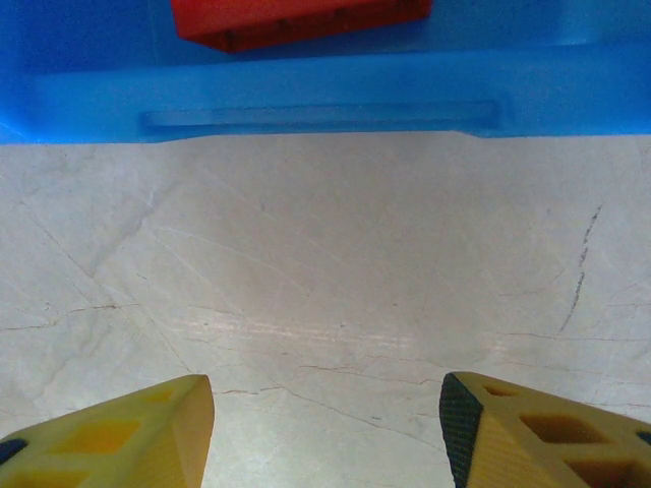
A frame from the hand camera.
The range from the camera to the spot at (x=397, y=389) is 0.163 metres.
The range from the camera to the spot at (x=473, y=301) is 0.144 metres.
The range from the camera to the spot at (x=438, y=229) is 0.138 metres.
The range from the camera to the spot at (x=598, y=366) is 0.143 metres.
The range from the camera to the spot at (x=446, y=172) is 0.131 metres.
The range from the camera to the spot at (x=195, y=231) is 0.157 metres.
